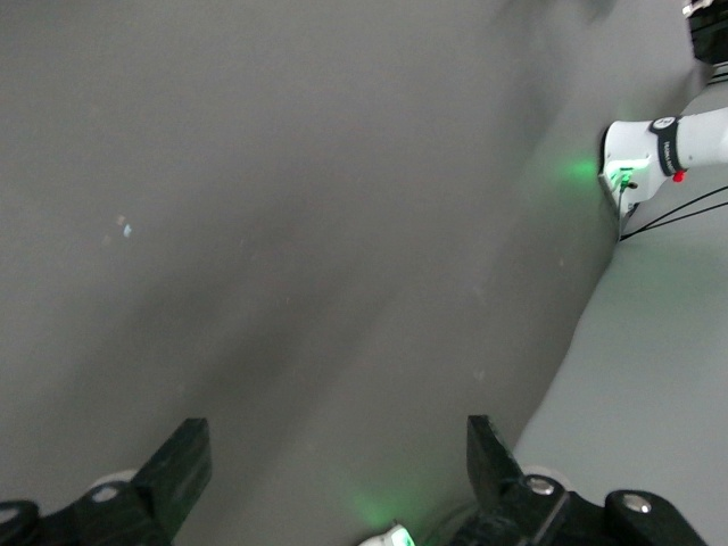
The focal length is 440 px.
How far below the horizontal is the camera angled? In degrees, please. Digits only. 51
